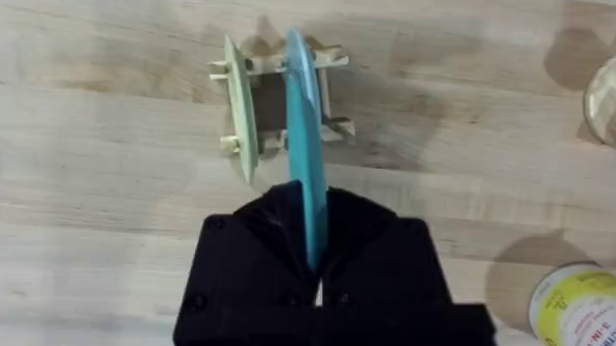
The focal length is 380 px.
> Tell which is farther away: point x=561, y=313 or point x=121, y=1.
point x=561, y=313
> Work out how far point x=233, y=149 is from the camera's viewpoint. (Unit: centimetres)
35.7cm
> From this vantage point, how far off is point x=550, y=8, in centimetres?
35.8cm
